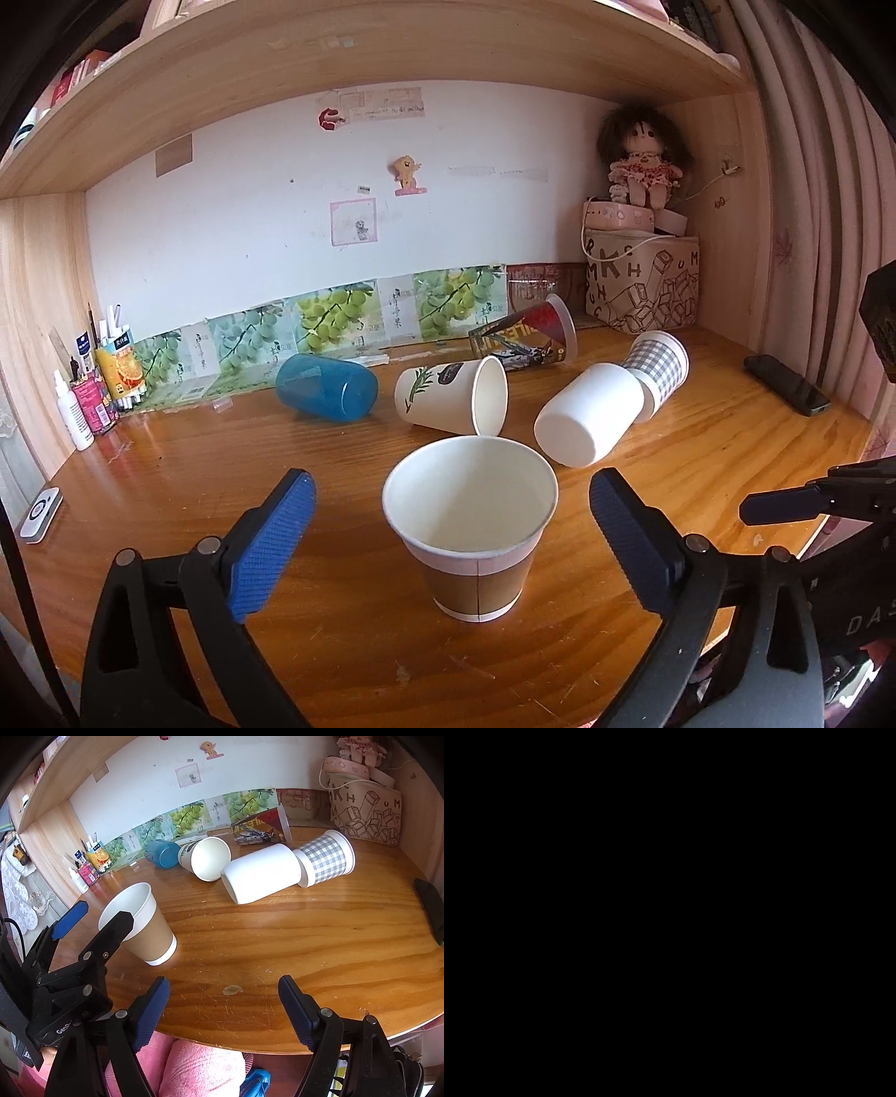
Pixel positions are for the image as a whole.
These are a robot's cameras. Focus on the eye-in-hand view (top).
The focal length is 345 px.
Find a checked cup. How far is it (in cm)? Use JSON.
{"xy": [658, 364], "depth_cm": 27.5}
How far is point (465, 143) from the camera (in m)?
0.461
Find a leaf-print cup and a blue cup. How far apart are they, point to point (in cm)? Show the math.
Leaf-print cup: pixel (451, 397), depth: about 26.9 cm
Blue cup: pixel (328, 388), depth: about 31.8 cm
Difference in the image plane: about 11.9 cm
Depth difference = 31.8 - 26.9 = 4.9 cm
Straight-line distance = sqrt(difference in the image plane^2 + depth difference^2) = sqrt(11.9^2 + 4.9^2) = 12.9 cm
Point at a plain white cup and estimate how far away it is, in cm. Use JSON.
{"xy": [589, 413], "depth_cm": 22.8}
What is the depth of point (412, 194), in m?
0.482
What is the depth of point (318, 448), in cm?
30.4
